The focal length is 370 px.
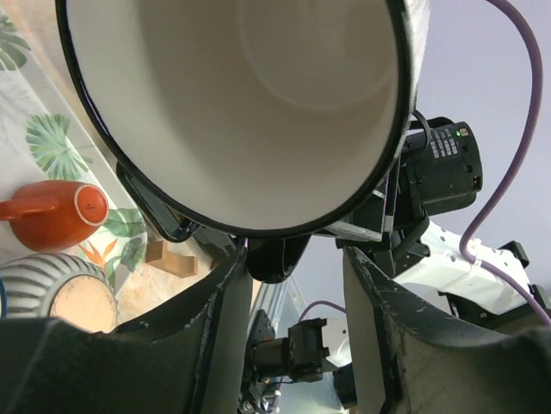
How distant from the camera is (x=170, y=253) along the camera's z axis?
496 millimetres

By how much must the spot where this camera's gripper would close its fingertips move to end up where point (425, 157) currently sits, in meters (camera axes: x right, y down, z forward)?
(0.101, -0.055, 0.115)

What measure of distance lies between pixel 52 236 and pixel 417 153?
302 millimetres

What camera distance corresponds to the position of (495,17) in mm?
611

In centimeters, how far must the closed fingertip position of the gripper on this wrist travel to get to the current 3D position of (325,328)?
46.4

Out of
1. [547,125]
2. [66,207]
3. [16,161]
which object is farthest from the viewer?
[547,125]

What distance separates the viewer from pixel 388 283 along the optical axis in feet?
0.332

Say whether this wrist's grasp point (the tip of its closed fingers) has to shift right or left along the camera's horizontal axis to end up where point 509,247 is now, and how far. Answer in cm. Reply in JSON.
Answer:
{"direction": "right", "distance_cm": 27.8}

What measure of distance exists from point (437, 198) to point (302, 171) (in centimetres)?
19.0

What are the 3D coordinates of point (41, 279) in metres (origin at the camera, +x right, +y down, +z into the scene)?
(-0.154, 0.048, 0.253)

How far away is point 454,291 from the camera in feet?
1.281

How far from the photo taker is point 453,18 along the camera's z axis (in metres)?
0.626

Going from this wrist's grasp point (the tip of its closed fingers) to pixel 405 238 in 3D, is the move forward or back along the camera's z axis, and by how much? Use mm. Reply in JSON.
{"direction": "forward", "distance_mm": 167}

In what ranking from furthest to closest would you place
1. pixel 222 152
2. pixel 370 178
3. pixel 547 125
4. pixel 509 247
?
1. pixel 547 125
2. pixel 509 247
3. pixel 222 152
4. pixel 370 178

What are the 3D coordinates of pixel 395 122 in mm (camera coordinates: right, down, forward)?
(25, -18, 76)

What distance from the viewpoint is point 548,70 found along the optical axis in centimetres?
62.3

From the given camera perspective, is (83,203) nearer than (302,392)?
Yes

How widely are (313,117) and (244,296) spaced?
2.71 inches

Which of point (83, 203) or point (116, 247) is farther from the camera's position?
point (116, 247)

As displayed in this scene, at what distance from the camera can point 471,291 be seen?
38.9 cm

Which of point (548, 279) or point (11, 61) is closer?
point (11, 61)

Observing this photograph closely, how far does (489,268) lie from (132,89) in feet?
1.272

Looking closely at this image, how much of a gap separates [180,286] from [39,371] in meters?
0.507

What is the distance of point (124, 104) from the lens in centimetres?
11.2

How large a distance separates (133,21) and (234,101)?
3.9cm

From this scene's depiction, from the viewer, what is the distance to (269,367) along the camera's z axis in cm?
60.8

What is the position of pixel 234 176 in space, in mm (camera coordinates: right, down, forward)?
(-13, -10, 123)
